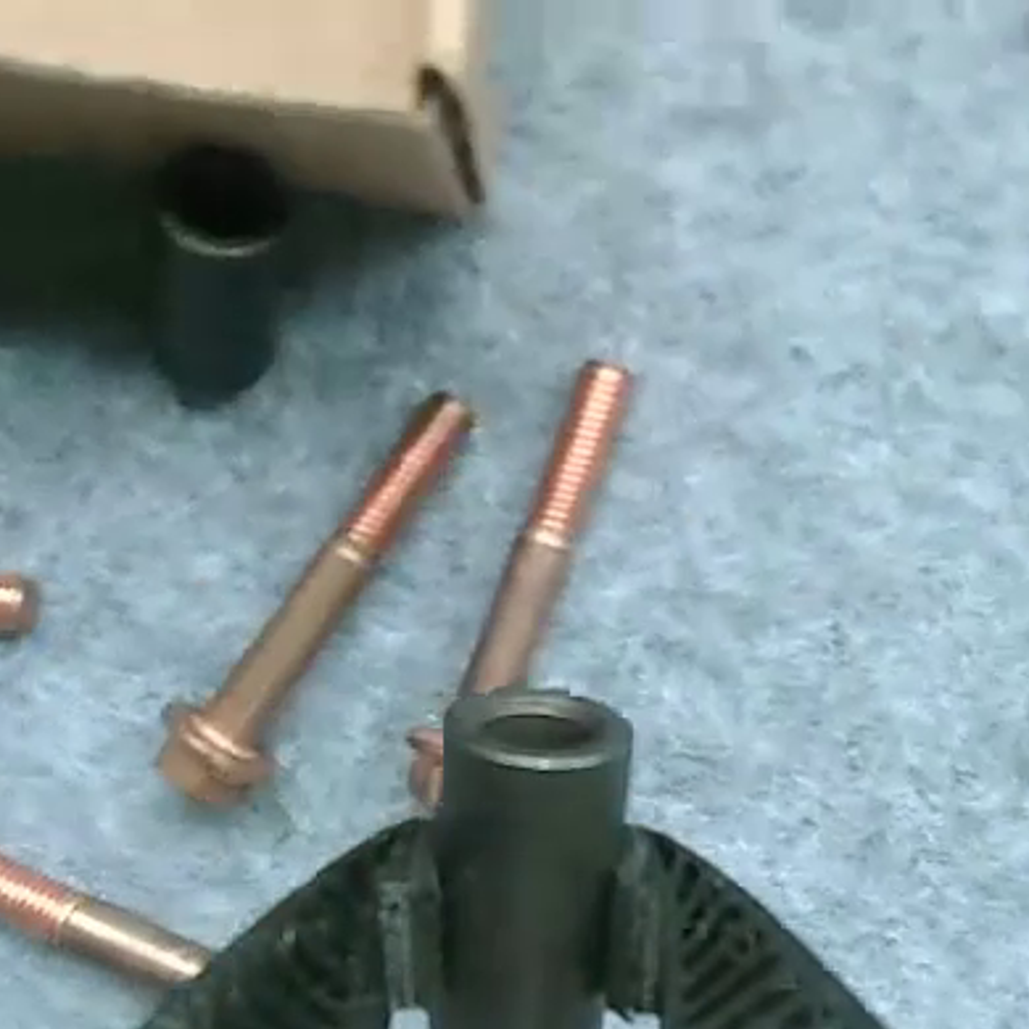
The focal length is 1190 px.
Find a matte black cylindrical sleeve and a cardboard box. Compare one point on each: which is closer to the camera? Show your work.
Matte black cylindrical sleeve: pixel (531, 819), depth: about 11.0 cm
Cardboard box: pixel (397, 125), depth: about 13.8 cm
Comparison: 11.0 < 13.8
Closer to the camera: matte black cylindrical sleeve
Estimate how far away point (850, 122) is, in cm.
18.9
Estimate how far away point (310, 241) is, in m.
0.19
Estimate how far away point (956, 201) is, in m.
0.19
